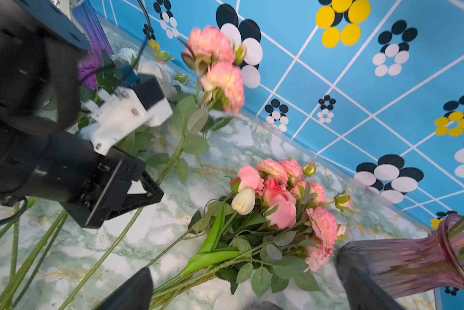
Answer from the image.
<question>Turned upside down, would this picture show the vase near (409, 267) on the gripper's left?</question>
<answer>yes</answer>
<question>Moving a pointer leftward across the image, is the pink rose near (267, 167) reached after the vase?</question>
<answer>yes</answer>
